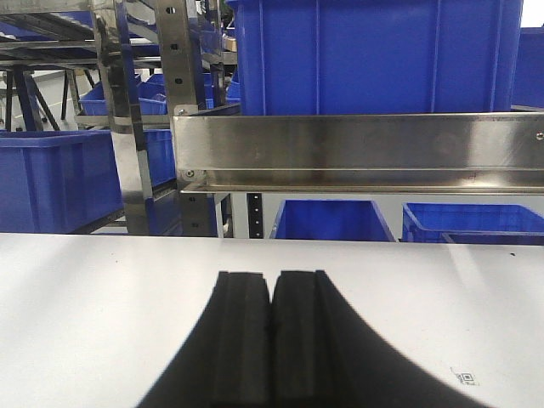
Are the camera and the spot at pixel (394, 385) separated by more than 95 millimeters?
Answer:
no
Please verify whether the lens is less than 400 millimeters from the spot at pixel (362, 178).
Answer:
no
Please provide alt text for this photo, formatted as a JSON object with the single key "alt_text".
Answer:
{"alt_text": "Dark gripper fingers over an empty white surface, with blue containers and metal framework in the background."}
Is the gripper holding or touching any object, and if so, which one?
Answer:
The gripper does not appear to be holding any object.
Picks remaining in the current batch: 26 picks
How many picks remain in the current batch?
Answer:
There are 26 picks remaining in the current batch.
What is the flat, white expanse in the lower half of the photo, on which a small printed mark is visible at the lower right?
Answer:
It appears to be a flat white work surface, such as a tabletop.
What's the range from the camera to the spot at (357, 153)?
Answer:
approx. 525 millimeters
